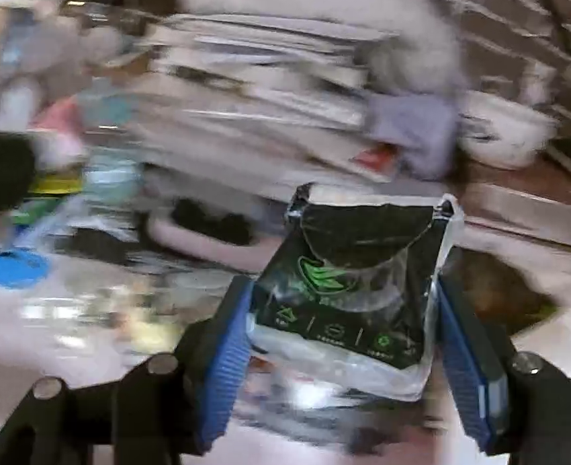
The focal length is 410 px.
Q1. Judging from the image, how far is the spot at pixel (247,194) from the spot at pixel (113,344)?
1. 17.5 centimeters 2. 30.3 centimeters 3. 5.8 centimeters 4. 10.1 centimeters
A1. 1.

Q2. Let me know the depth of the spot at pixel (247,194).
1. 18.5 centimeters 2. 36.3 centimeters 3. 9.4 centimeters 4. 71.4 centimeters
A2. 2.

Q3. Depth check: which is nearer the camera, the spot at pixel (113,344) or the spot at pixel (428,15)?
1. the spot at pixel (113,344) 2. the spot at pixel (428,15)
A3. 1.

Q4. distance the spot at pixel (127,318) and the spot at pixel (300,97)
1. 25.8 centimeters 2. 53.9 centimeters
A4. 1.

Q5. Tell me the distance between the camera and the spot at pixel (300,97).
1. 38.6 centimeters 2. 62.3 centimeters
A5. 1.

